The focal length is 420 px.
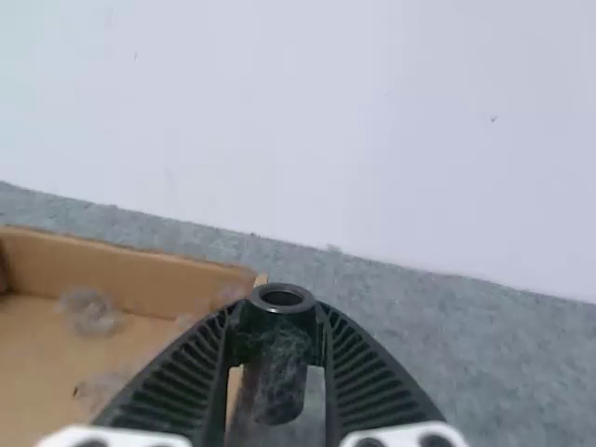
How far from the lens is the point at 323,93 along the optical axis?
0.334 m

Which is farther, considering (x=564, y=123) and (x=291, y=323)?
(x=564, y=123)

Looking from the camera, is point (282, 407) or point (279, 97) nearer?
point (282, 407)

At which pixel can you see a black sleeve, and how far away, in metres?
(277, 359), 0.112 metres

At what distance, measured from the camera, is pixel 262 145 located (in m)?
0.353

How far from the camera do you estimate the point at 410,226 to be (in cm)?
38.5

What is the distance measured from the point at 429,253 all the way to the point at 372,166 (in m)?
0.104

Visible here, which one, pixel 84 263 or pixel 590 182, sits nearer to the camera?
pixel 84 263

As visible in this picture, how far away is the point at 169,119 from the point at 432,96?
0.698ft

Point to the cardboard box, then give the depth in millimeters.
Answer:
(112, 275), 251 millimeters

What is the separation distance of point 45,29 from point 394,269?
353 mm

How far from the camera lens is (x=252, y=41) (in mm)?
321

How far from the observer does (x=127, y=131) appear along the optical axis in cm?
36.0

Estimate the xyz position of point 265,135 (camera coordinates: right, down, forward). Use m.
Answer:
(-0.024, -0.071, 0.349)

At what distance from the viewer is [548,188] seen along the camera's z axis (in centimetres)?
37.0

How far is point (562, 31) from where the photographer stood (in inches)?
12.45

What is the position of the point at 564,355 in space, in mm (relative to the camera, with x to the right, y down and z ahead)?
(212, 105, 330)

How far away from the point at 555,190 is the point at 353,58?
0.701 ft

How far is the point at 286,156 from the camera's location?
35.6cm
